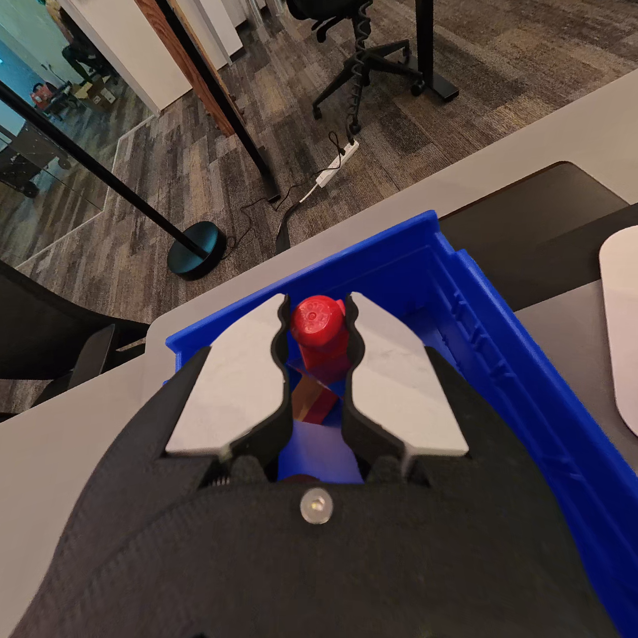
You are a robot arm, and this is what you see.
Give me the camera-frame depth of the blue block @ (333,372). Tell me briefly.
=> I'd say 5.7 in.
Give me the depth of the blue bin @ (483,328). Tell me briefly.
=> I'd say 5.9 in.
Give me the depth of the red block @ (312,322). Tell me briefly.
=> I'd say 4.9 in.
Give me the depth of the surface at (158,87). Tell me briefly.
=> I'd say 109.0 in.
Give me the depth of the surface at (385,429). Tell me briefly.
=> I'd say 2.6 in.
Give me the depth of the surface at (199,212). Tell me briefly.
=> I'd say 72.0 in.
